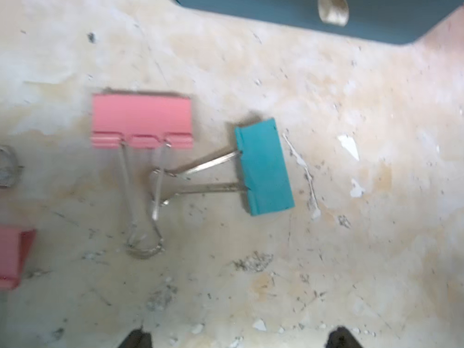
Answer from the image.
1. L/R offset to the teal binder clip at pixel (263, 168) from the tips?
The side offset from the fingertips to the teal binder clip at pixel (263, 168) works out to 1.0 cm right.
2. How far ahead of the fingertips is the teal binder clip at pixel (263, 168), measured along the gripper's pointing direction?
Measured along the approach axis, the fingertips are short of the teal binder clip at pixel (263, 168) by 9.8 cm.
3. Vertically, in the tool's frame, how far is it from the tool tip's line to the teal binder clip at pixel (263, 168)?
The gripper's vertical error to the teal binder clip at pixel (263, 168), expressed in its own frame, is 0.6 cm up.
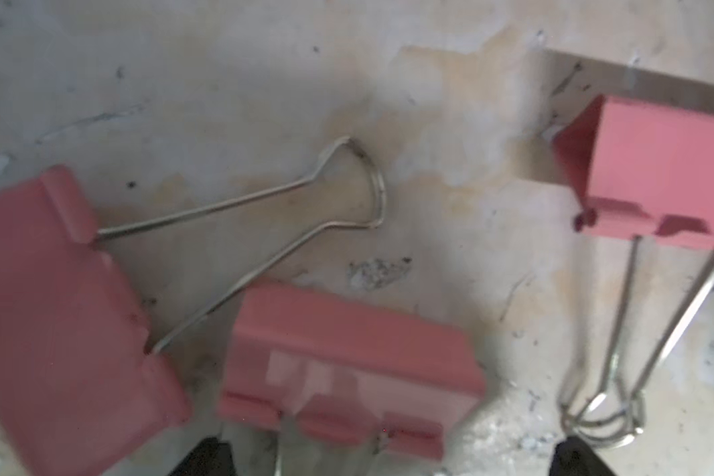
4. L/R offset to the pink binder clip at pixel (33, 300) from the tips?
The side offset from the fingertips to the pink binder clip at pixel (33, 300) works out to 6.3 cm left.
5. Vertically, in the tool's frame, how far is it from the tool tip's line to the pink binder clip at pixel (33, 300)?
The gripper's vertical error to the pink binder clip at pixel (33, 300), expressed in its own frame, is 3.9 cm up.
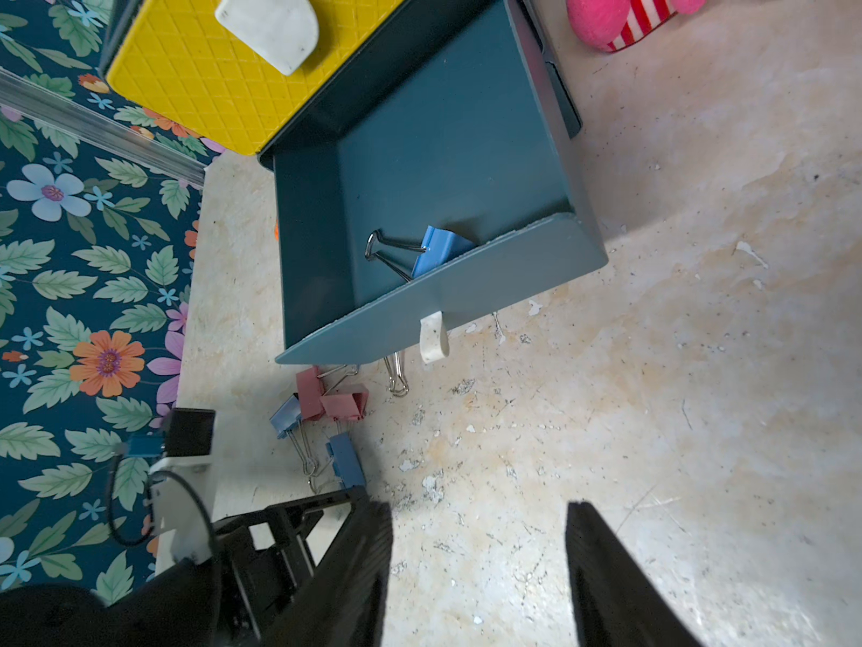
6. L/R offset to the drawer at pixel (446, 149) from the tips?
The side offset from the fingertips to the drawer works out to 1.7 cm left.
7. Vertically, in the tool's frame, how far is it from the tool tip's line to the drawer?
The gripper's vertical error to the drawer, expressed in its own frame, is 7.3 cm up.
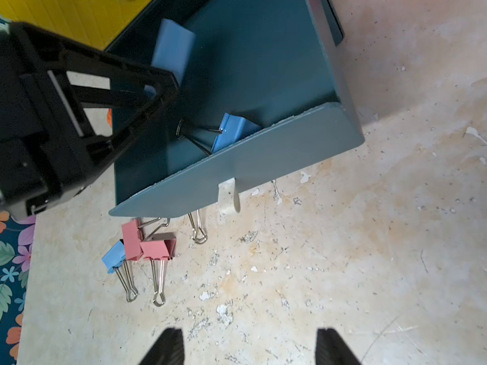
8. L/R offset to the drawer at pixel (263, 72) from the tips?
The side offset from the fingertips to the drawer works out to 1.3 cm right.
9. Vertically, in the tool's frame, how far is it from the tool tip's line to the drawer?
The gripper's vertical error to the drawer, expressed in its own frame, is 6.5 cm up.
